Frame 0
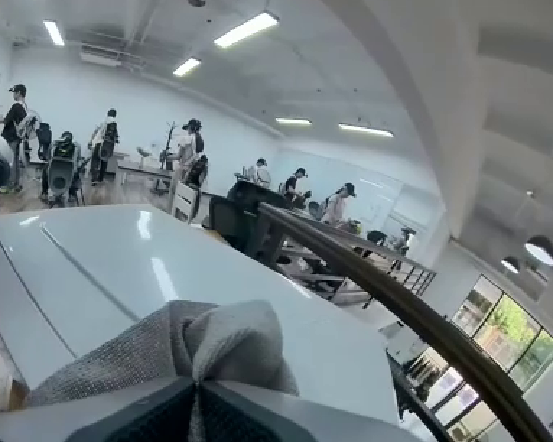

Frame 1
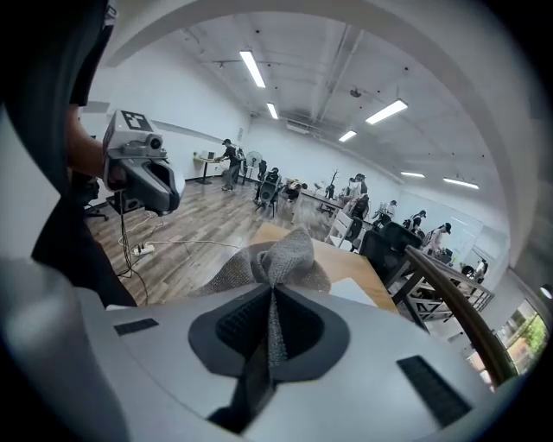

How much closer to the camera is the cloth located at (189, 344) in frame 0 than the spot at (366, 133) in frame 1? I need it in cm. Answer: 361
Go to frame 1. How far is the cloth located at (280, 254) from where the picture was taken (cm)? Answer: 12
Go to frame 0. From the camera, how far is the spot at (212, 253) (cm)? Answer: 29
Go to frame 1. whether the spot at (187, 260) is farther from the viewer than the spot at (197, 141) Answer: No
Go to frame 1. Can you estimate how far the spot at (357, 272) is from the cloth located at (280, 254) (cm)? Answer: 77
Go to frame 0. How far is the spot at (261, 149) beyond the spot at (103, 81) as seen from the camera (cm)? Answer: 286
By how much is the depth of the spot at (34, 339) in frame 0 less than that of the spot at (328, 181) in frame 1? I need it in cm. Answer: 508
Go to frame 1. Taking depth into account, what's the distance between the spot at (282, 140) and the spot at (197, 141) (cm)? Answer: 347
